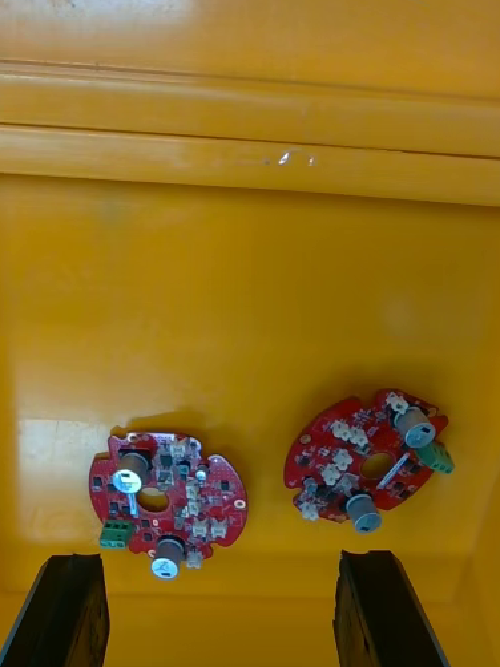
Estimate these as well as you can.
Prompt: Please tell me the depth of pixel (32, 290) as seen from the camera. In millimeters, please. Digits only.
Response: 247

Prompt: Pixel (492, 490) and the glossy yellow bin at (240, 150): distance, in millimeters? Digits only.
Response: 258

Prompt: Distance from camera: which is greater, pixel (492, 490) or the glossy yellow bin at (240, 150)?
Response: pixel (492, 490)

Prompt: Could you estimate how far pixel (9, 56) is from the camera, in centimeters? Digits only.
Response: 20.7

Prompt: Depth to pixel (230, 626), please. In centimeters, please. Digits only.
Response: 32.9

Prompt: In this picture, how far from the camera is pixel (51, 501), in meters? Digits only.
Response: 0.302

